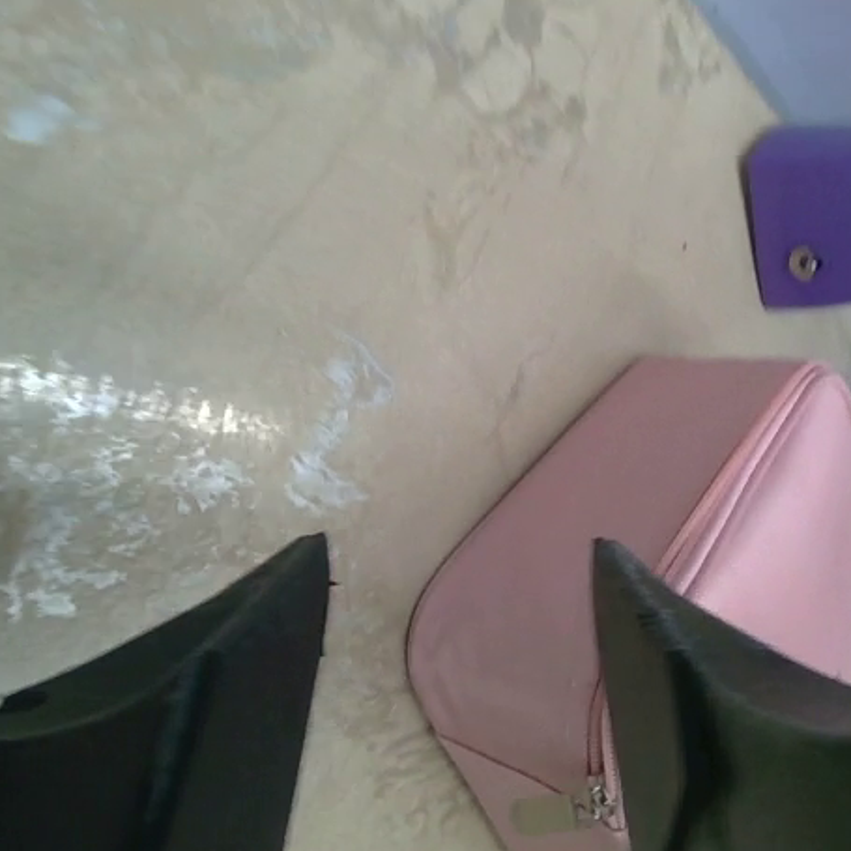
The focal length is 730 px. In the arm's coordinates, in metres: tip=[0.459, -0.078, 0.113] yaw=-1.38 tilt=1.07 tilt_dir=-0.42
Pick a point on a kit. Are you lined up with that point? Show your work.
Kit: pixel (711, 519)
Where the gripper would land, going straight down: (226, 502)
Gap right in the picture: about 0.125 m
Gap up in the picture: about -0.009 m
Picture right, in the arm's axes = (cos(yaw), sin(yaw)) = (cos(-1.38), sin(-1.38)) = (0.190, -0.982)
Picture up, in the arm's axes = (-sin(yaw), cos(yaw)) = (0.982, 0.190)
Move = gap right * picture right + gap up * picture up = 0.125 * (0.190, -0.982) + (-0.009) * (0.982, 0.190) = (0.015, -0.124) m
Target = tip + move = (0.459, -0.078) + (0.015, -0.124) = (0.474, -0.202) m
Distance to move = sqrt(0.015^2 + (-0.124)^2) = 0.125 m
Lined up (within 0.02 m)? 0.125 >= 0.02, so no
